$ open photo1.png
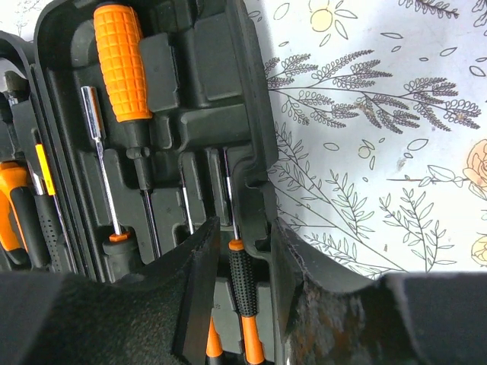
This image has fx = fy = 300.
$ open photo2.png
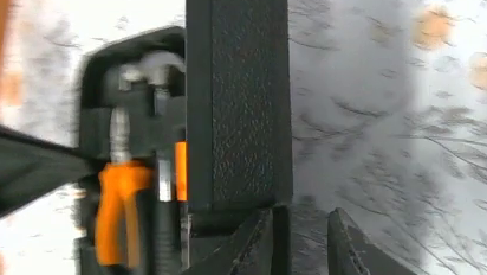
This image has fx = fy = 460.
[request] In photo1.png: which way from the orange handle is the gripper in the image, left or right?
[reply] Right.
